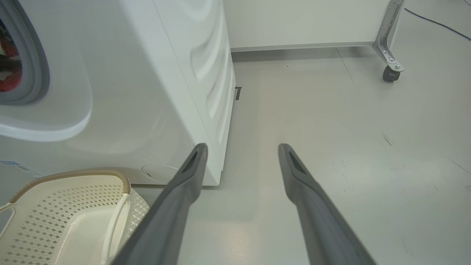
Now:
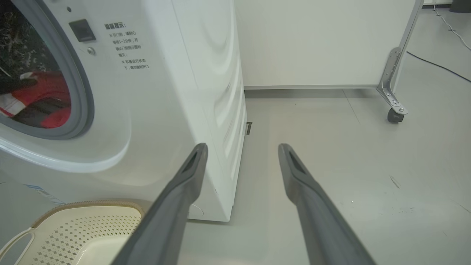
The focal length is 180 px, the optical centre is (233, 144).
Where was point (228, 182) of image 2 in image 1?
[215, 145]
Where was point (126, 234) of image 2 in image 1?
[113, 204]
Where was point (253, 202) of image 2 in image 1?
[243, 166]
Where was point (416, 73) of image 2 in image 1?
[414, 30]
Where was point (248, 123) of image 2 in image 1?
[237, 88]
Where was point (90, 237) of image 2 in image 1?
[77, 210]
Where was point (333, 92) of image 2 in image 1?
[327, 52]
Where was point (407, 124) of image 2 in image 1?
[403, 82]
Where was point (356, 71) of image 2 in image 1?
[352, 25]
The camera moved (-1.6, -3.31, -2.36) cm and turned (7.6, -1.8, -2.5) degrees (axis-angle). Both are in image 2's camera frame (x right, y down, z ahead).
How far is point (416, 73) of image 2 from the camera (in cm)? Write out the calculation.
Same point in image 1: (414, 30)
Lens distortion: too large to triangulate
Depth ≈ 82.9 cm
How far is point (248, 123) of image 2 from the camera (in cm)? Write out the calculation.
Same point in image 1: (237, 88)
Lens distortion: small
With the camera's turn undone = (237, 88) rotated by (-7.6, 1.8, 2.5) degrees = (244, 114)
Disparity in y = 114 - 123 = -9 px, too small to triangulate
Depth ≈ 72.5 cm
